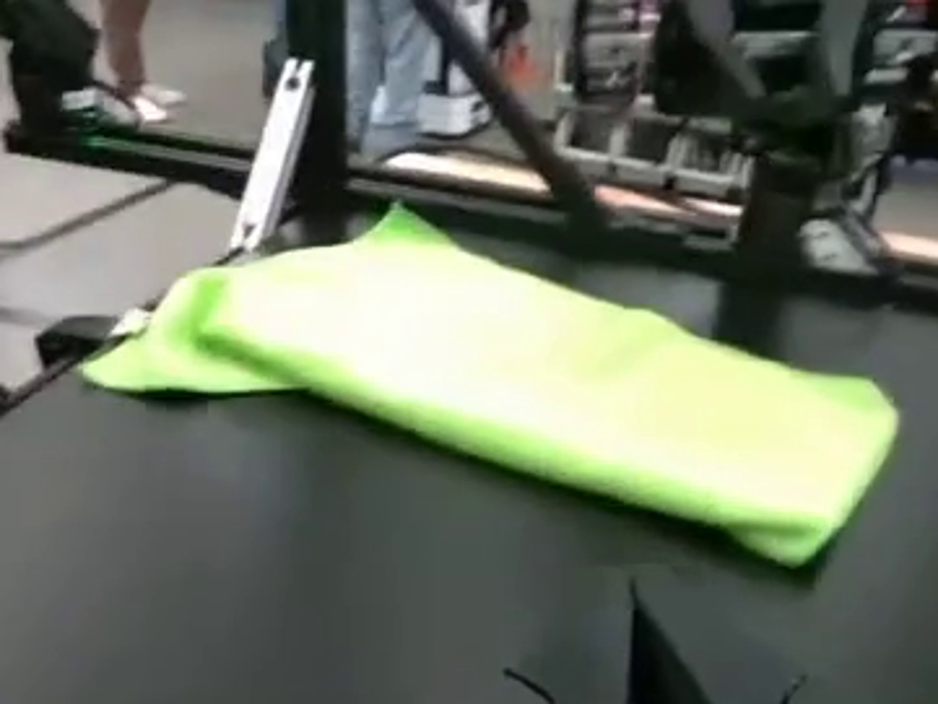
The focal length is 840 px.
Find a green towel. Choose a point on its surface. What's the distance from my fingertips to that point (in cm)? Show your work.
Where the fingertips would meet: pixel (625, 602), depth ≈ 10.9 cm
Green towel: pixel (554, 380), depth ≈ 44.8 cm
Forward = object depth - fingertip depth = 44.8 - 10.9 = 33.9 cm
Right of the fingertips ≈ -0.4 cm
Down from the fingertips ≈ -6.0 cm
Distance = sqrt(forward^2 + right^2 + down^2) = sqrt(33.9^2 + (-0.4)^2 + (-6.0)^2) = 34.4 cm
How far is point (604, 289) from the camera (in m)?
0.587
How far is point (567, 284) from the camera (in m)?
0.589
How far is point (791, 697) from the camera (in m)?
0.070
